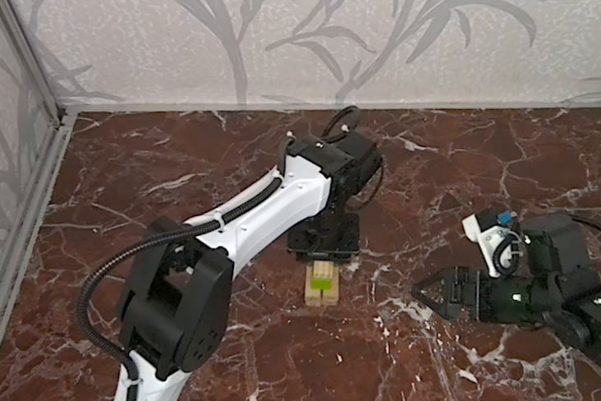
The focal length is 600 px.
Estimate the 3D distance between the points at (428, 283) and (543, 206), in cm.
41.4
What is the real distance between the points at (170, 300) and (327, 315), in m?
0.428
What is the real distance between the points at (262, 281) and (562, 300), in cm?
48.4
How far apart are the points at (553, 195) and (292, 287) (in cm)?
51.0
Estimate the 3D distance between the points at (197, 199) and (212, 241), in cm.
54.5
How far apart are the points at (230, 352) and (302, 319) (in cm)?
12.1
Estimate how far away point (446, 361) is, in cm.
90.6
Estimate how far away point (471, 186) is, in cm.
112.1
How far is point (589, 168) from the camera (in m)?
1.147
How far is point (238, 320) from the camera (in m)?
0.949
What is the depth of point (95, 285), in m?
0.511
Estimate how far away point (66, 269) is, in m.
1.012
